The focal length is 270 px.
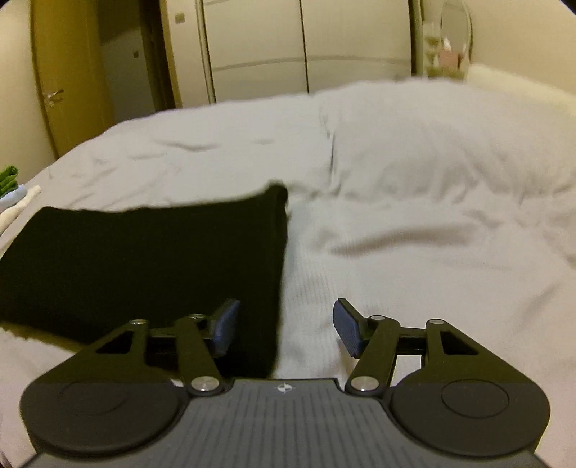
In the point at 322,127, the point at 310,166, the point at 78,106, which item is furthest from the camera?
the point at 78,106

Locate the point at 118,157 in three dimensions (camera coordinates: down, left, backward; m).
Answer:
(-0.235, 0.453, -0.581)

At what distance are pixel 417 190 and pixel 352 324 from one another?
0.264 meters

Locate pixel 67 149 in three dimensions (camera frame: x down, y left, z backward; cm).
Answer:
(-75.1, 171.6, -145.0)

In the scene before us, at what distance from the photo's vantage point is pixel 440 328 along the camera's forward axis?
8.2 centimetres

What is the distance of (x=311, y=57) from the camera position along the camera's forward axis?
1.718 metres

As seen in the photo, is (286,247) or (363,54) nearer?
(286,247)

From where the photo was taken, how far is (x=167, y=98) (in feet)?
9.316

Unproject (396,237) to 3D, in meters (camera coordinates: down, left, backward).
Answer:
(-0.008, -0.101, -0.237)

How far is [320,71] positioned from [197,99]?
1.038 metres

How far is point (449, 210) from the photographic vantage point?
26.1 centimetres

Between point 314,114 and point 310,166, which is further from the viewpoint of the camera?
point 314,114

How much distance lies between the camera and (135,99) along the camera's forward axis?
2648 mm

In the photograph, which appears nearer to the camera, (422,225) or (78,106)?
(422,225)

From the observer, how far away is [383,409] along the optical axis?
0.156 feet

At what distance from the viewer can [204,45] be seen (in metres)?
1.638

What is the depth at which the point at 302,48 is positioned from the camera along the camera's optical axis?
65.82 inches

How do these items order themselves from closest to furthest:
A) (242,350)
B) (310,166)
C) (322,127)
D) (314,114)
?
(242,350)
(310,166)
(322,127)
(314,114)

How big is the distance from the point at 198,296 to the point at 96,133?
8.205 feet

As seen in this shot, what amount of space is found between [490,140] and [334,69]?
6.224ft

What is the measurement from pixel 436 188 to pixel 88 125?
2.507m

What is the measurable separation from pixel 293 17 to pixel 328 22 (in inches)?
10.93

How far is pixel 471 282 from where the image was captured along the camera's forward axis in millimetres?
175
